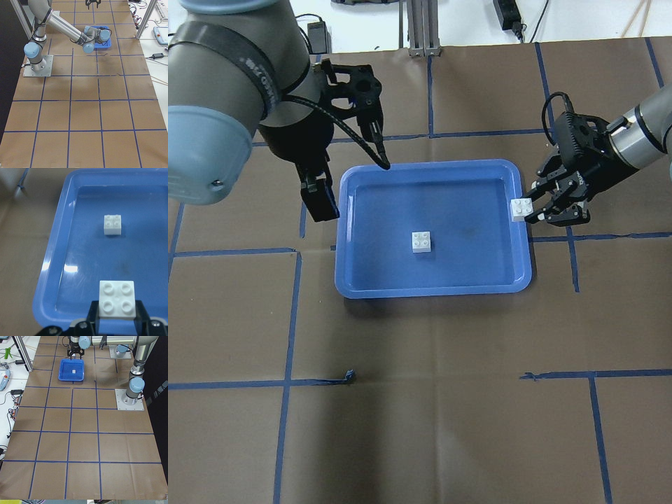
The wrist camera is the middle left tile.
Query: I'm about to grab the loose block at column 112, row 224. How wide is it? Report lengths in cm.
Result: That'd be about 3.2cm.
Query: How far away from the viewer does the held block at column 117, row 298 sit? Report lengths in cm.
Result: It's 14.5cm away.
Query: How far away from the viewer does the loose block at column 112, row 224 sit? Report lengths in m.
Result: It's 0.301m away.
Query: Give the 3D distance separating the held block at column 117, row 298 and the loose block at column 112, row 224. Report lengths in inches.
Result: Straight line: 7.1in.
